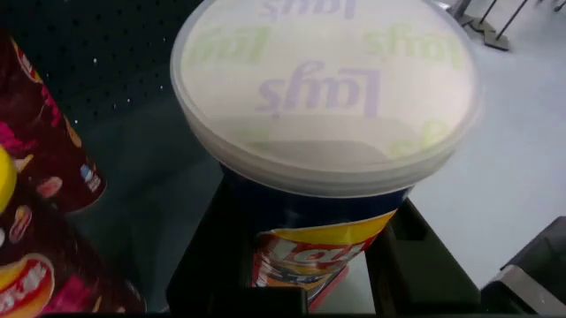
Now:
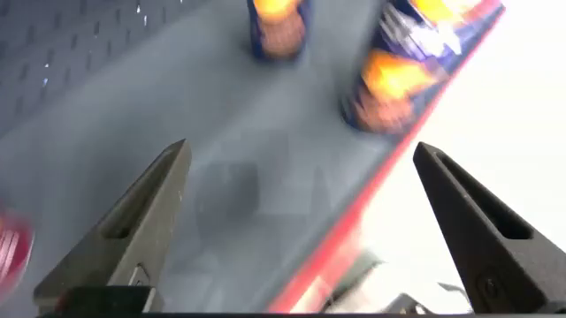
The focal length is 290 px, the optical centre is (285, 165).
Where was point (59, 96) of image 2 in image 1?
[136, 108]
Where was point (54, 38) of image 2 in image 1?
[146, 71]
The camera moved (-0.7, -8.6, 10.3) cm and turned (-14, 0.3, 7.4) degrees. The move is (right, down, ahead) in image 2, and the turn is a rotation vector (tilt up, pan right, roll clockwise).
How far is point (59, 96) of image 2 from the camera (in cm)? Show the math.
In image 1: (136, 108)
Lens distortion: small
With the camera's turn undone = (136, 108) rotated by (14, -0.3, -7.4) degrees = (112, 51)
Shift in x = 112 - 59 = 53 px
Pixels from centre = 112 - 285 = -173 px
Depth = (focal length × move right - pixels from centre × move ahead) / shift = (290 × (-0.7) - (-173) × 10.3) / 53 = (-203 - (-1781.9)) / 53 = 1578.9 / 53 = 29.8 cm
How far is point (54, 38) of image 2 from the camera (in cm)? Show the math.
In image 1: (146, 71)
Lens distortion: small
With the camera's turn undone = (146, 71) rotated by (14, -0.3, -7.4) degrees = (111, 6)
Shift in x = 111 - 54 = 57 px
Pixels from centre = 111 - 285 = -174 px
Depth = (focal length × move right - pixels from centre × move ahead) / shift = (290 × (-0.7) - (-174) × 10.3) / 57 = (-203 - (-1792.2)) / 57 = 1589.2 / 57 = 27.9 cm
